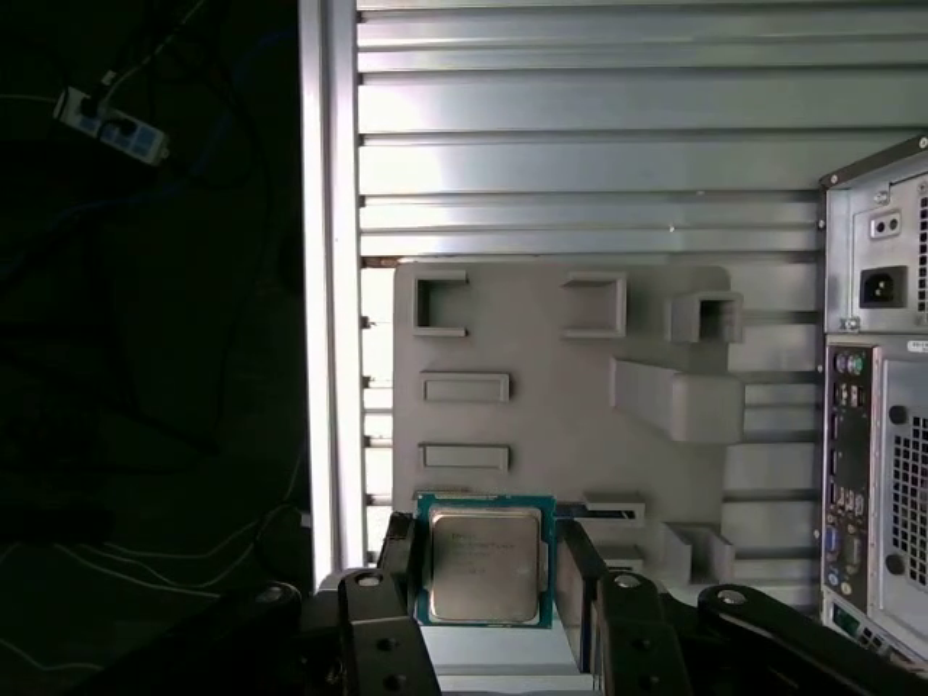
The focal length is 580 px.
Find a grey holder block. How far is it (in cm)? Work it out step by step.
Position in the image: (693, 406)
Endpoints: (671, 439), (681, 371)
Apparent span = √((681 − 671)² + (439 − 371)²) = 69 px
Real span ≈ 2.9 cm
Depth = focal length × real span ÷ apparent span = 580 × 2.9 ÷ 69 = 24.4 cm
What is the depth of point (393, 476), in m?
0.381
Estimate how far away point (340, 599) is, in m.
0.110
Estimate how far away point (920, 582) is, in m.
0.293
